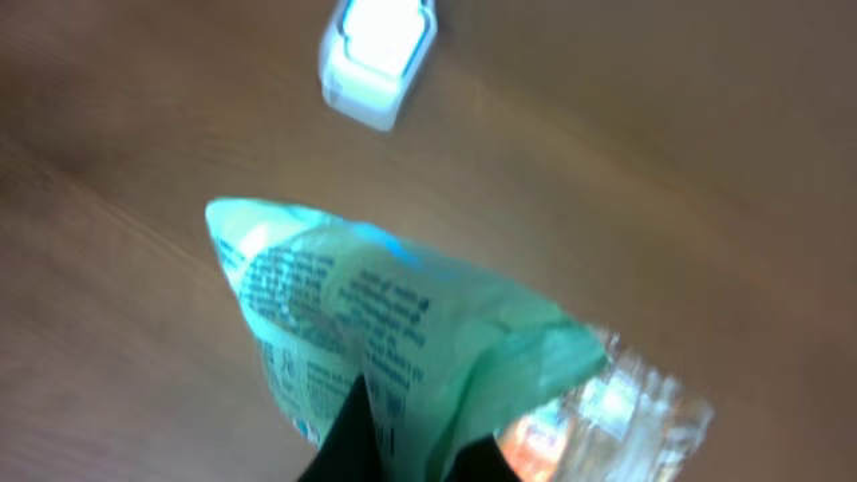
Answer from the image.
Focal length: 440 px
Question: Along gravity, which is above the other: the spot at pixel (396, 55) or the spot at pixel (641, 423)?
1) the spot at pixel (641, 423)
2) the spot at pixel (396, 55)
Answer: 2)

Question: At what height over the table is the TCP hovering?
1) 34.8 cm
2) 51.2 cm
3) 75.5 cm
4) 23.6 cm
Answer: 1)

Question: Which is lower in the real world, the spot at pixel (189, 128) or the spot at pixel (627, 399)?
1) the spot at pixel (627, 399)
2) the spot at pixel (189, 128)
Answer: 2)

